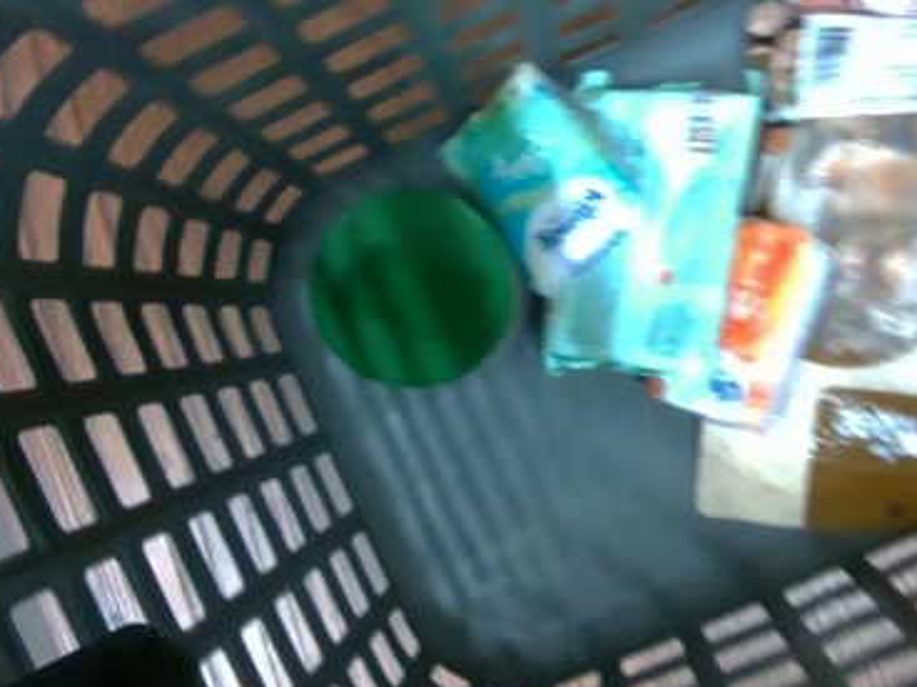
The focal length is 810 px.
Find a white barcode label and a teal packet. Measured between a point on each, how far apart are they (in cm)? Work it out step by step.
White barcode label: pixel (873, 60), depth ≈ 29.9 cm
Teal packet: pixel (641, 309), depth ≈ 30.5 cm
Difference in the image plane ≈ 12.6 cm
Depth difference = 30.5 - 29.9 = 0.6 cm
Total distance = sqrt(difference in the image plane^2 + depth difference^2) = sqrt(12.6^2 + 0.6^2) = 12.6 cm
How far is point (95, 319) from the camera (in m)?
0.222
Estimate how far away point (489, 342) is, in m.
0.264
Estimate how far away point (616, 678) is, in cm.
32.4
